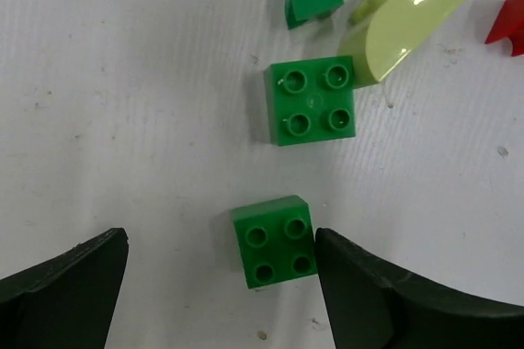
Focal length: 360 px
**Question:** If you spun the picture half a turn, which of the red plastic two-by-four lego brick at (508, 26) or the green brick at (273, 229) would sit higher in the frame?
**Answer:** the green brick

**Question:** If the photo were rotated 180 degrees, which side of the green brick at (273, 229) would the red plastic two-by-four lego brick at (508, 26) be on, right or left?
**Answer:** left

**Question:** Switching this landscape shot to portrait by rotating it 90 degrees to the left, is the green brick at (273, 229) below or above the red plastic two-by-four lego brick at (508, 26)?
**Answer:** below

